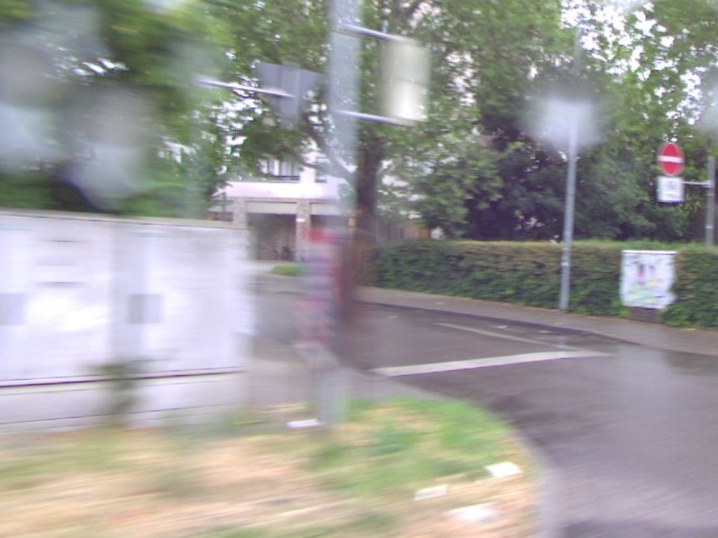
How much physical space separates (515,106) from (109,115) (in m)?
21.1

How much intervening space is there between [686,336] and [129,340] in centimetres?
1084

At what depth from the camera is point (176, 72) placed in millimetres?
8232

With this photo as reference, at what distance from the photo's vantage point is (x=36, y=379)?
18.3ft

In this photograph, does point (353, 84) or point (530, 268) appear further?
point (530, 268)

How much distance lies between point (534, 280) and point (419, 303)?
2808mm

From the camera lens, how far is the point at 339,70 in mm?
5650

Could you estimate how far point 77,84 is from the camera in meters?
9.35

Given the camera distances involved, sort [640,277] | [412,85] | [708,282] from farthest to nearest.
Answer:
[640,277] > [708,282] > [412,85]

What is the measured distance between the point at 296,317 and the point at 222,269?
9397mm

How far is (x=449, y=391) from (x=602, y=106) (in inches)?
892

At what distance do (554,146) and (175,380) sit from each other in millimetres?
23200

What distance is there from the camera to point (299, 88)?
9.99 meters

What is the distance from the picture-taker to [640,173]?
102ft

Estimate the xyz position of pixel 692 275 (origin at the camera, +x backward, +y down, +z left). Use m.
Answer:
(-15.00, 0.12, -6.55)

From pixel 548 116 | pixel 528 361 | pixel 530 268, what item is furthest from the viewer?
pixel 548 116

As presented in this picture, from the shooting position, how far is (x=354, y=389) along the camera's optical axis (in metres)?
8.11

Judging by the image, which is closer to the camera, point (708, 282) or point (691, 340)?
point (691, 340)

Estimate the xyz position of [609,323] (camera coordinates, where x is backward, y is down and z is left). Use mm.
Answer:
(-15097, 1018, -4885)

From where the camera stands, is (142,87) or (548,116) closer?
(142,87)

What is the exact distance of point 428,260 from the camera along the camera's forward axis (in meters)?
22.8

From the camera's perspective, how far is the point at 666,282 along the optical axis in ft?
51.3

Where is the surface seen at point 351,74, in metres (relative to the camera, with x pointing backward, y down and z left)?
(-5.73, -1.33, 0.03)
